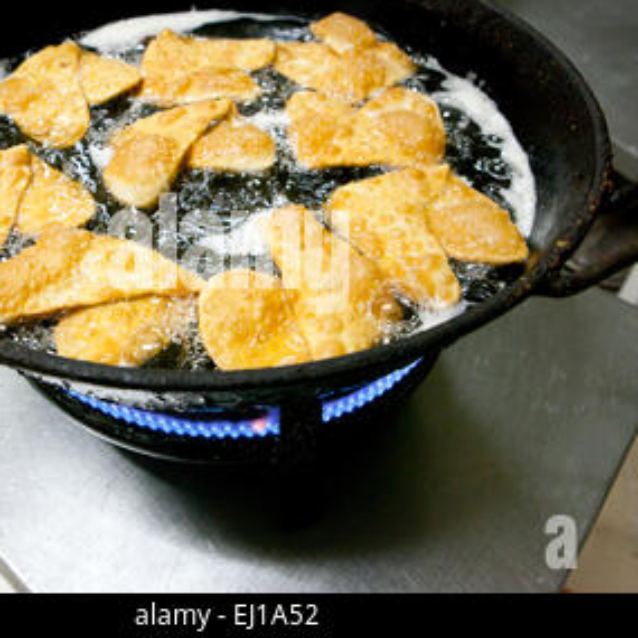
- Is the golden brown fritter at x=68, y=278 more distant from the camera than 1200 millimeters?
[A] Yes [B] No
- B
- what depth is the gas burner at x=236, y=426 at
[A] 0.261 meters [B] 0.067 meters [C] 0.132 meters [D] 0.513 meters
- D
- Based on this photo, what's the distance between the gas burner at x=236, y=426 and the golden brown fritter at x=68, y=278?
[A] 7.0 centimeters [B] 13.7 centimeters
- B
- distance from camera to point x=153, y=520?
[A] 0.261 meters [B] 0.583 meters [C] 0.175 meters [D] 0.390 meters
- B
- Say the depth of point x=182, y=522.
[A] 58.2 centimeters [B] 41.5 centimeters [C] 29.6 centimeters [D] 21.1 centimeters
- A
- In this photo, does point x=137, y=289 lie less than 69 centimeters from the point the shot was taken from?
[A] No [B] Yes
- B
